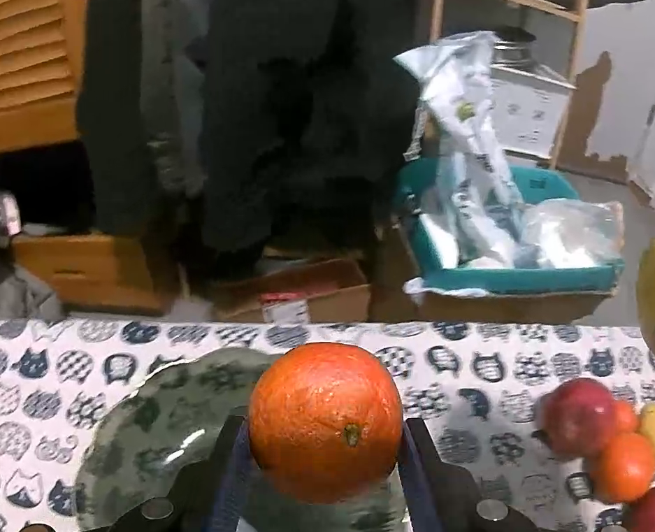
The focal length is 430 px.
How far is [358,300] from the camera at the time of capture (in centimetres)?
78.2

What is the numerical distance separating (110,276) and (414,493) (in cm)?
84.3

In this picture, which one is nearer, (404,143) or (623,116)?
(404,143)

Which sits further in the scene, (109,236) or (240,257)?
(240,257)

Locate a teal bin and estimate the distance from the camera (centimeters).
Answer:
[507,265], 59.0 centimeters

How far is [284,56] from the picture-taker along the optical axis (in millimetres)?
454

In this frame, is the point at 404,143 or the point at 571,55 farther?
the point at 571,55

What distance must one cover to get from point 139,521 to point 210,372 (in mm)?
308

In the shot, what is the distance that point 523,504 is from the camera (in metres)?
0.29

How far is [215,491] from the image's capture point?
0.08 meters

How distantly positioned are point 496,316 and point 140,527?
1.970 ft

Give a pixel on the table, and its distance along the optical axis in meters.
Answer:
[465,356], 0.393 meters

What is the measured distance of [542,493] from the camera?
299 millimetres

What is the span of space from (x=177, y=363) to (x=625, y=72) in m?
1.93

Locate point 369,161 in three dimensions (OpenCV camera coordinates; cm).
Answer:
(6.1, -15.5, 61.6)

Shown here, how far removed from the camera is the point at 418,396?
352 millimetres

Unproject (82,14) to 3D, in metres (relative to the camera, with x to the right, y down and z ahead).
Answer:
(-0.346, -0.378, 0.470)

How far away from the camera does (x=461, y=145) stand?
53.6 cm

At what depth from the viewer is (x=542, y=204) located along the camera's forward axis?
588mm

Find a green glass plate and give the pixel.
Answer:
(129, 440)
